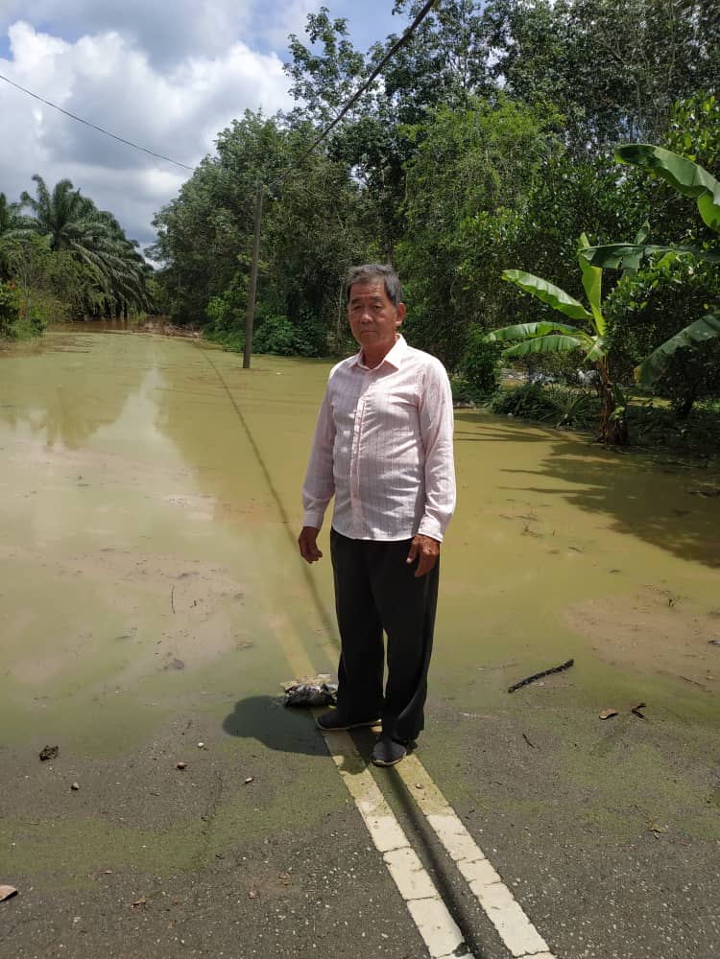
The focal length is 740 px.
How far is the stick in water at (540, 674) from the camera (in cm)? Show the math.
Edge pixels: (507, 690), (574, 662)
Real size: about 39.3 cm
Size in pixels = sqrt((574 - 507)^2 + (690 - 662)^2) = 73 px
Depth = focal length * real size / size in pixels = 740 * 39.3 / 73 = 398.4 cm
